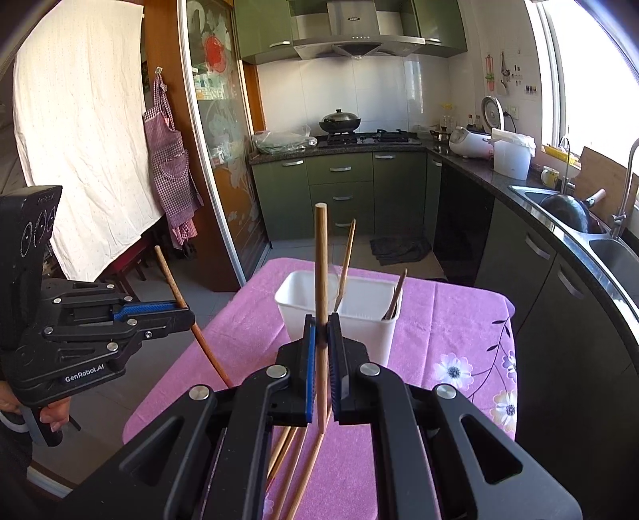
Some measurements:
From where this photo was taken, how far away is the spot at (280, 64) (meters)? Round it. around 1.58 meters
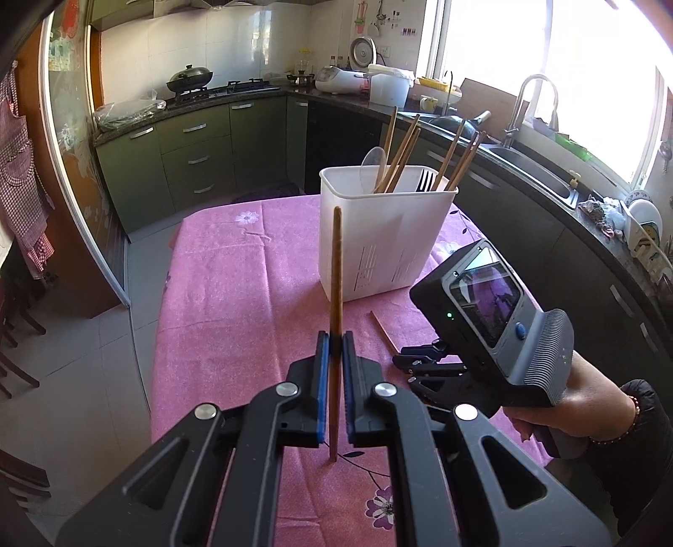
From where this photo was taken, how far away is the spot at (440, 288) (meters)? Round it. around 0.14 meters
